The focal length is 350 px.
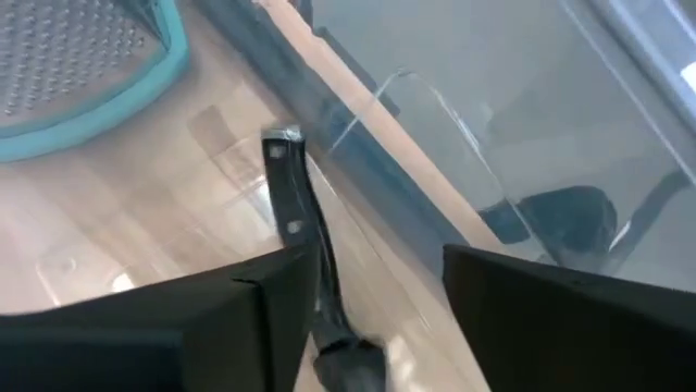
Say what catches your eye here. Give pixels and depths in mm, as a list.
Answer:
- black-handled knife [290, 212]: 174 mm

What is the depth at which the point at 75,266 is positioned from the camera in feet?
0.53

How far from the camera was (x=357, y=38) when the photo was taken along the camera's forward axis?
0.21 m

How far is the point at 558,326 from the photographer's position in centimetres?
6.0

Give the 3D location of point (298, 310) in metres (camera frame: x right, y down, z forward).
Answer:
(-0.012, 0.028, 0.085)

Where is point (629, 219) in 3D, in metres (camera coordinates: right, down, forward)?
(0.183, 0.014, 0.226)

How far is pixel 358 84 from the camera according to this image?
0.20 meters

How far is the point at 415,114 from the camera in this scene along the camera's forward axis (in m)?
0.21

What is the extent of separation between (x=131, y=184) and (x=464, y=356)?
0.630 feet

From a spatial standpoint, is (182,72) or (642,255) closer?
(182,72)

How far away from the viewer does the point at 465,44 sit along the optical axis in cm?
22.9

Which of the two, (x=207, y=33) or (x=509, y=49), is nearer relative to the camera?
(x=207, y=33)

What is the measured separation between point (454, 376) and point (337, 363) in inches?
2.48

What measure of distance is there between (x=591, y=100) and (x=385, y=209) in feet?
0.56

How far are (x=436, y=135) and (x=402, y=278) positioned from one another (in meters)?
0.09

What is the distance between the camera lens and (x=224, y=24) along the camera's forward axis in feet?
0.65

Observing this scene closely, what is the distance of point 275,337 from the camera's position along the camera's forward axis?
0.07 meters
